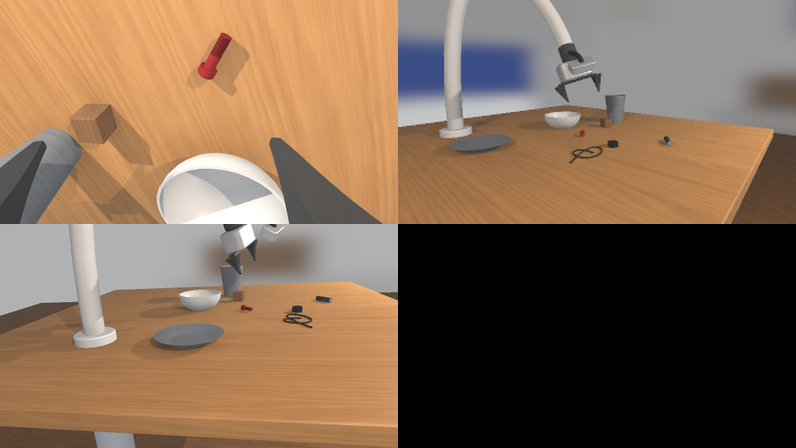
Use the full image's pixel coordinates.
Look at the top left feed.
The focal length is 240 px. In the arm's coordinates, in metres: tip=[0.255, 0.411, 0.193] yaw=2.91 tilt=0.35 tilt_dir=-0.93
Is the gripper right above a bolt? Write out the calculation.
Bolt: pixel (214, 57)
Spot straight below the gripper: (206, 51)
Gap right in the picture ≈ 0.008 m
Gap up in the picture ≈ 0.000 m
Picture right, in the arm's axes = (cos(yaw), sin(yaw)) = (cos(2.91), sin(2.91)) = (-0.973, 0.230)
Picture up, in the arm's axes = (-sin(yaw), cos(yaw)) = (-0.230, -0.973)
Move = gap right · picture right + gap up · picture up = 0.008 · (-0.973, 0.230) + 0.000 · (-0.230, -0.973) = (-0.008, 0.002) m
New position = tip + move = (0.255, 0.411) + (-0.008, 0.002) = (0.247, 0.413) m
Length of the move = √((-0.008)² + 0.002²) = 0.008 m
Lined up (within 0.02 m)? 0.008 < 0.02, so yes
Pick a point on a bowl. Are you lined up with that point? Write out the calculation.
Bowl: pixel (220, 193)
Spot straight below the gripper: (206, 51)
Gap right in the picture ≈ 0.025 m
Gap up in the picture ≈ -0.168 m
Picture right, in the arm's axes = (cos(yaw), sin(yaw)) = (cos(2.91), sin(2.91)) = (-0.973, 0.230)
Picture up, in the arm's axes = (-sin(yaw), cos(yaw)) = (-0.230, -0.973)
Move = gap right · picture right + gap up · picture up = 0.025 · (-0.973, 0.230) + (-0.168) · (-0.230, -0.973) = (0.014, 0.169) m
New position = tip + move = (0.255, 0.411) + (0.014, 0.169) = (0.269, 0.580) m
Length of the move = √(0.014² + 0.169²) = 0.170 m
Lined up (within 0.02 m)? 0.170 ≥ 0.02, so no
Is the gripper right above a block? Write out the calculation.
Block: pixel (93, 123)
Spot straight below the gripper: (206, 51)
Gap right in the picture ≈ -0.104 m
Gap up in the picture ≈ -0.072 m
Picture right, in the arm's axes = (cos(yaw), sin(yaw)) = (cos(2.91), sin(2.91)) = (-0.973, 0.230)
Picture up, in the arm's axes = (-sin(yaw), cos(yaw)) = (-0.230, -0.973)
Move = gap right · picture right + gap up · picture up = -0.104 · (-0.973, 0.230) + (-0.072) · (-0.230, -0.973) = (0.118, 0.046) m
New position = tip + move = (0.255, 0.411) + (0.118, 0.046) = (0.373, 0.457) m
Length of the move = √(0.118² + 0.046²) = 0.127 m
Lined up (within 0.02 m)? 0.127 ≥ 0.02, so no
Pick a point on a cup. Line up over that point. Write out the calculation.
Cup: pixel (46, 174)
Spot straight below the gripper: (206, 51)
Gap right in the picture ≈ -0.156 m
Gap up in the picture ≈ -0.128 m
Picture right, in the arm's axes = (cos(yaw), sin(yaw)) = (cos(2.91), sin(2.91)) = (-0.973, 0.230)
Picture up, in the arm's axes = (-sin(yaw), cos(yaw)) = (-0.230, -0.973)
Move = gap right · picture right + gap up · picture up = -0.156 · (-0.973, 0.230) + (-0.128) · (-0.230, -0.973) = (0.181, 0.089) m
New position = tip + move = (0.255, 0.411) + (0.181, 0.089) = (0.436, 0.500) m
Length of the move = √(0.181² + 0.089²) = 0.202 m
Lined up before moving (within 0.02 m)? 0.202 ≥ 0.02, so no
